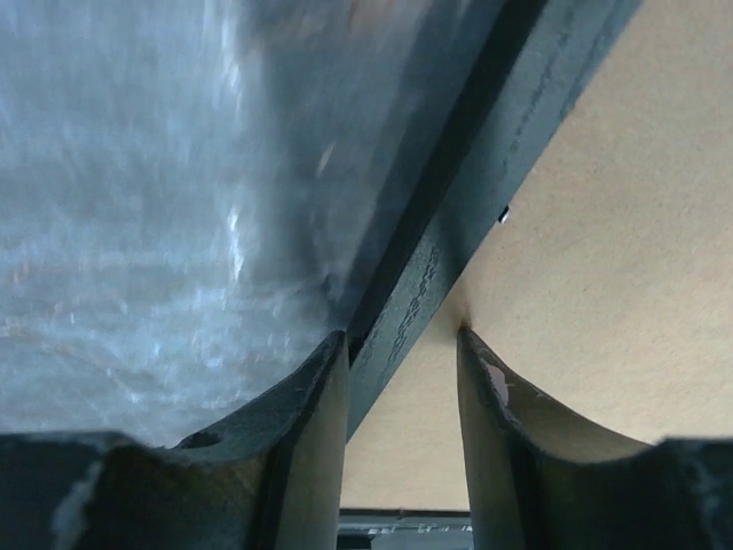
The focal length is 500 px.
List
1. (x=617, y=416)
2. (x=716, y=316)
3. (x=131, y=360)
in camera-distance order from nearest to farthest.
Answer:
(x=716, y=316), (x=131, y=360), (x=617, y=416)

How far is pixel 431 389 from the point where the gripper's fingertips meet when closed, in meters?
0.04

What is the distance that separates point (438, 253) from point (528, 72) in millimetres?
50

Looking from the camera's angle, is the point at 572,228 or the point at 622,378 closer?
the point at 572,228

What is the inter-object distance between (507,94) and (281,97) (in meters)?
0.04

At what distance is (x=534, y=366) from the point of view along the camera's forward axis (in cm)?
17.0

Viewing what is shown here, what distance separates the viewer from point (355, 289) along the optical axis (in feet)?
0.48

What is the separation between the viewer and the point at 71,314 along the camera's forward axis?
0.15 meters

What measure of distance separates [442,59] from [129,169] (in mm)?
72

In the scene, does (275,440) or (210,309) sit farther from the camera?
(210,309)

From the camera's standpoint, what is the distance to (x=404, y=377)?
178 millimetres

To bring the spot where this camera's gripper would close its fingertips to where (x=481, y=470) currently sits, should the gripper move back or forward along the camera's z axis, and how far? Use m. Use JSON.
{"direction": "back", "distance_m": 0.051}

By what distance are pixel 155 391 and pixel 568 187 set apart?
15.9cm

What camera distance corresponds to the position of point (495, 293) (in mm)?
142

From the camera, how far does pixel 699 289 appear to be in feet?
0.45

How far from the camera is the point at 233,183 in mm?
117

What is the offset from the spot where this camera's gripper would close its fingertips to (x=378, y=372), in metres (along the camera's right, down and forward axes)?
(-0.008, 0.014, 0.019)

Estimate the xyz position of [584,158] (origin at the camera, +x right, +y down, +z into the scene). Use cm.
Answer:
(4.9, -2.6, 10.7)

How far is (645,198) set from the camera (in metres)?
0.11

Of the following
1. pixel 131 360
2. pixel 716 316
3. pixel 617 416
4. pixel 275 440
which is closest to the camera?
pixel 275 440

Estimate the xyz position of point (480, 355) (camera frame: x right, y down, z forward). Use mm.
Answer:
(26, 19, 112)

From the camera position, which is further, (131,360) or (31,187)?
(131,360)

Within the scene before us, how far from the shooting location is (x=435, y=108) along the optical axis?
102mm

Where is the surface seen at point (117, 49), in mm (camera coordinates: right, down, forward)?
(-45, -41, 94)

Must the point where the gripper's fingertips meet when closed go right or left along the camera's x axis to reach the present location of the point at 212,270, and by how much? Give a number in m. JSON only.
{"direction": "left", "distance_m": 0.054}

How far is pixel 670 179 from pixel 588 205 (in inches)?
0.76

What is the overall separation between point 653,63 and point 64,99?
11.5 cm
